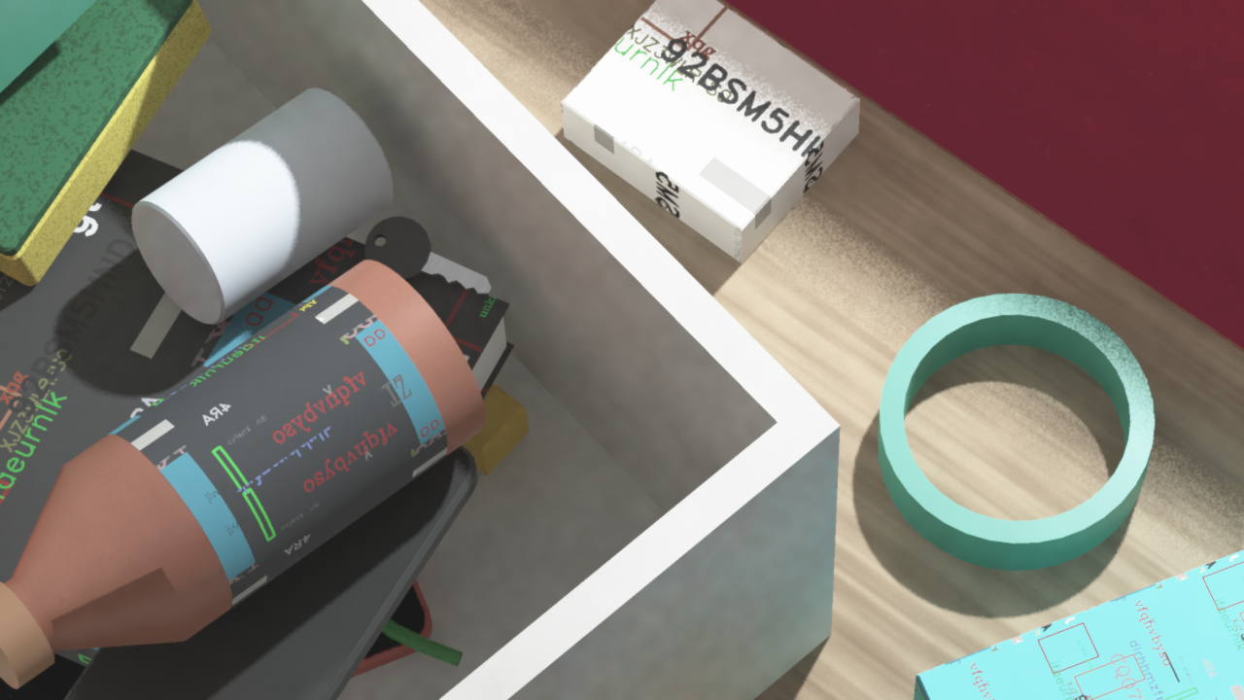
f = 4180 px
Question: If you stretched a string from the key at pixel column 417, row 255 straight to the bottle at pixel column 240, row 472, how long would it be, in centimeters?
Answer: 14

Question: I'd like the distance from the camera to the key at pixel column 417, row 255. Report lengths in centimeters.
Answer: 136

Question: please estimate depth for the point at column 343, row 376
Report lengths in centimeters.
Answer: 126

